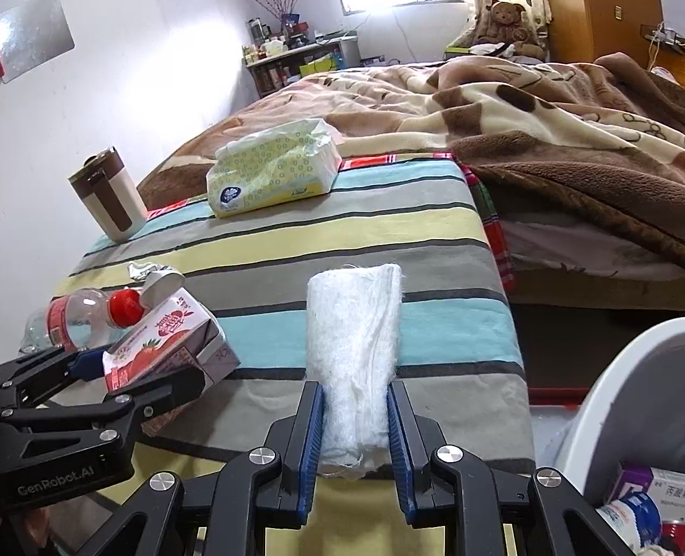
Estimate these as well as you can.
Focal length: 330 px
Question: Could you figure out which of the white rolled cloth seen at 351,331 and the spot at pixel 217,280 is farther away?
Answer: The spot at pixel 217,280

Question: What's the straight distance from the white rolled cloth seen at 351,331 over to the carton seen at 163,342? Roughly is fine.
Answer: 98 millimeters

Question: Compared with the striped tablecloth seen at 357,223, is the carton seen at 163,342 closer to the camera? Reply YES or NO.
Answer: YES

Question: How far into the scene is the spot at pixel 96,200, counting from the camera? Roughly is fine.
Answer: 338 millimeters

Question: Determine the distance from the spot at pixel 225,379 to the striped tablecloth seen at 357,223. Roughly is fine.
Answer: 157 millimeters

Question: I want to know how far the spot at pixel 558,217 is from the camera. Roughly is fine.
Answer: 339 millimeters

